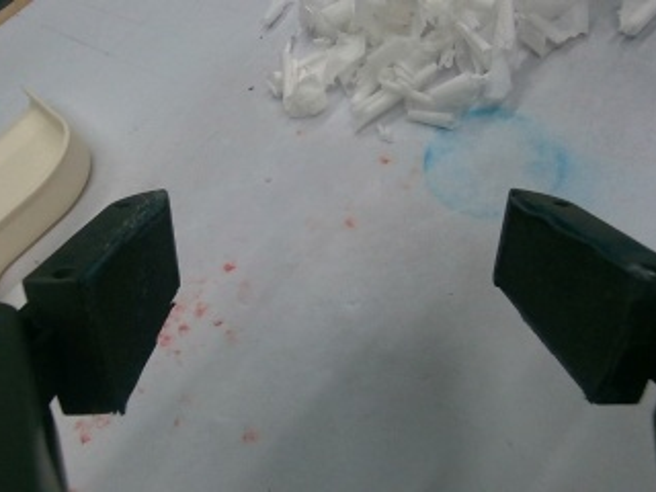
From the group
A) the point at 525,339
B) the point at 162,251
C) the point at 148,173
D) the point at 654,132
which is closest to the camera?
the point at 162,251

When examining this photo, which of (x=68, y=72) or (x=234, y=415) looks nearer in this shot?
(x=234, y=415)

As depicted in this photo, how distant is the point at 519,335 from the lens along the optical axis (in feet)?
0.400

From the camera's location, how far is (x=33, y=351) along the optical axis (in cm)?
6.8

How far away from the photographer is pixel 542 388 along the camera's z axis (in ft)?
0.374

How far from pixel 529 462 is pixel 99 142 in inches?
8.83

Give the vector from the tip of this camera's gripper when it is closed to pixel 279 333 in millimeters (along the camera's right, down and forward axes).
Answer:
(-16, 32, 32)

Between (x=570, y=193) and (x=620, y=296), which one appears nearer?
(x=620, y=296)

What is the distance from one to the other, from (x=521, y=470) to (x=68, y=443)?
0.434ft

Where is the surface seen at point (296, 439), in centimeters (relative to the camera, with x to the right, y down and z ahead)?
(-0.9, 5.3, 12.2)

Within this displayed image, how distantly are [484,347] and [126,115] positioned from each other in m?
0.203

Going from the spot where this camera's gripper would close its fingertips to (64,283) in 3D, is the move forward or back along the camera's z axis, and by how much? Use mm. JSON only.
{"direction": "back", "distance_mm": 38}

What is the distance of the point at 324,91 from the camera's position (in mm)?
193

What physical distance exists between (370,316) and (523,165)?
0.073 meters

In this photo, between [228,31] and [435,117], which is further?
[228,31]

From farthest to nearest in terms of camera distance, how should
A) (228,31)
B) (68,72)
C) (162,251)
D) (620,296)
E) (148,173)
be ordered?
1. (68,72)
2. (228,31)
3. (148,173)
4. (162,251)
5. (620,296)

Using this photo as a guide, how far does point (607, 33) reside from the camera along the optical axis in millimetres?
170

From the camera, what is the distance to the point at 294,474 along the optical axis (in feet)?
0.385

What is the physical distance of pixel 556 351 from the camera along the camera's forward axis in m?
0.085

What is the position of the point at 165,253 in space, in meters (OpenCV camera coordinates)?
(-0.038, 0.002, 0.102)

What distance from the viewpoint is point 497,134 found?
6.27 inches

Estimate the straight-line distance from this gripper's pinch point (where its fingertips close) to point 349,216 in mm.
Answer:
50

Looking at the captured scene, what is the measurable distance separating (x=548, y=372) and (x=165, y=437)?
0.359 feet

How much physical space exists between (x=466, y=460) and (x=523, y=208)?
0.064 m

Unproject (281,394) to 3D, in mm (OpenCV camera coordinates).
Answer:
(-14, 43, 129)

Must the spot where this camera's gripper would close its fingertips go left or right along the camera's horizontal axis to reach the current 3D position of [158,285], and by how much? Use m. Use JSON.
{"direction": "left", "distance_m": 0.039}

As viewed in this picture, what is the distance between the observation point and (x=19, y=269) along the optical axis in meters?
0.185
